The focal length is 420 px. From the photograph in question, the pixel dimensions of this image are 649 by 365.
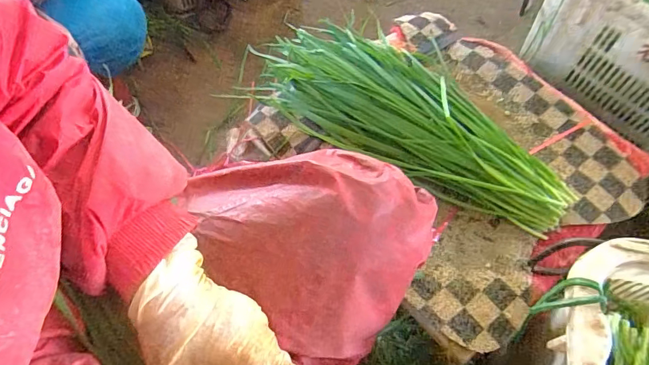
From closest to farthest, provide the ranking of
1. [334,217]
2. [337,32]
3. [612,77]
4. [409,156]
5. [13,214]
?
1. [13,214]
2. [334,217]
3. [409,156]
4. [337,32]
5. [612,77]

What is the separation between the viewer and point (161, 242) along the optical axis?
0.263m

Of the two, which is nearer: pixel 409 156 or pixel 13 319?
pixel 13 319

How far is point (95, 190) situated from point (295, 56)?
44.5 cm

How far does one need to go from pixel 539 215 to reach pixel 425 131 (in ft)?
0.554

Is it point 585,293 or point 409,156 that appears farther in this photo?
point 409,156

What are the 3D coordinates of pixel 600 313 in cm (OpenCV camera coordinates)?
(24.8, 11.8, 38.1)

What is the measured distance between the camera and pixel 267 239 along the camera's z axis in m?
0.339

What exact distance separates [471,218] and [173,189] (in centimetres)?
38.5

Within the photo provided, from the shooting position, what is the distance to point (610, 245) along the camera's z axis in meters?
0.416

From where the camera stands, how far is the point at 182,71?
102.3 cm

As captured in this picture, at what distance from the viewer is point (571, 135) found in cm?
59.1

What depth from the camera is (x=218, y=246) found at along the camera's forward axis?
0.346m

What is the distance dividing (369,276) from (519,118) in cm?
40.3

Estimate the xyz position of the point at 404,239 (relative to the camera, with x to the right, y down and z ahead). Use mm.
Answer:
(65, 47, 348)

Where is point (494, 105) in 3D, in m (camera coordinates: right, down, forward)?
(0.252, -0.114, 0.628)

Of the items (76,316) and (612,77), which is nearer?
(76,316)

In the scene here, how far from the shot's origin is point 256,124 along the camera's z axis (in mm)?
597

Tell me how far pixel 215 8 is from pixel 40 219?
3.341 feet

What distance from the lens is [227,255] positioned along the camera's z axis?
343mm

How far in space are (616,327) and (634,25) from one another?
0.467 meters

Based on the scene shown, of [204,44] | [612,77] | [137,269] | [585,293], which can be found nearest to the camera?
[137,269]

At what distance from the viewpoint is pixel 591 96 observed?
762 millimetres
